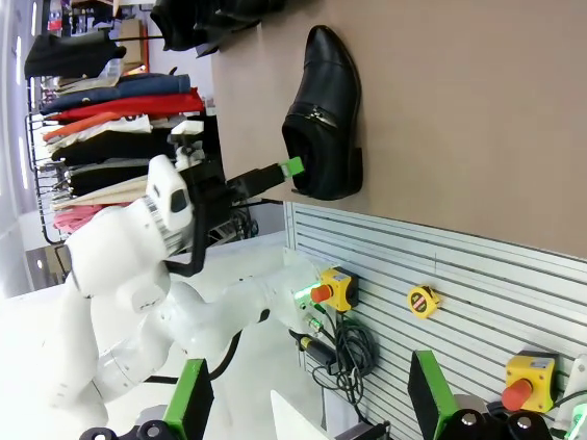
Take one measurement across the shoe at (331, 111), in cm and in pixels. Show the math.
True size ~ 10.1 cm
Opposite edges: (288, 113), (358, 111)
Apparent size = sqrt((358 - 288)**2 + (113 - 111)**2) = 70 px
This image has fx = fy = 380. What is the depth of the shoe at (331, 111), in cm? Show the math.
Depth = focal length * true size / apparent size = 380 * 10.1 / 70 = 54.8 cm
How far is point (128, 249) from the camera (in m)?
0.43
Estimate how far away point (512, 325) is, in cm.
54.2
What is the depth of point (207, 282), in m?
1.96
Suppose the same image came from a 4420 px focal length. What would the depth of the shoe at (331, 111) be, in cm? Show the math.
Depth = focal length * true size / apparent size = 4420 * 10.1 / 70 = 637.7 cm
